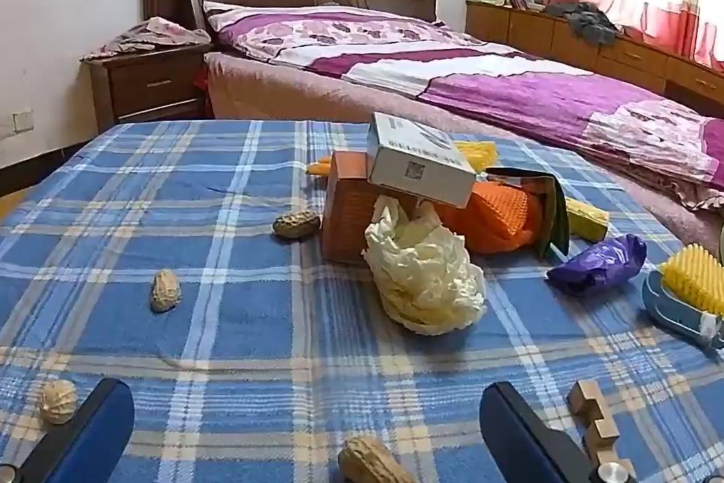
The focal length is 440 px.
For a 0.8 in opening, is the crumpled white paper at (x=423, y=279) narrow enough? No.
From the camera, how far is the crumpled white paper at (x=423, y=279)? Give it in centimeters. Approx. 18.4 cm.
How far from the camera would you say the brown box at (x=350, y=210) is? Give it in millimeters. Approx. 226 mm.
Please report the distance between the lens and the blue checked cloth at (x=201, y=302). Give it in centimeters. Approx. 21.1 cm.
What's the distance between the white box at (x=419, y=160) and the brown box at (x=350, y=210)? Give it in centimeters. Approx. 4.9 cm.
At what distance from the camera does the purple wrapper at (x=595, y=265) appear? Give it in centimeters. Approx. 21.0 cm.
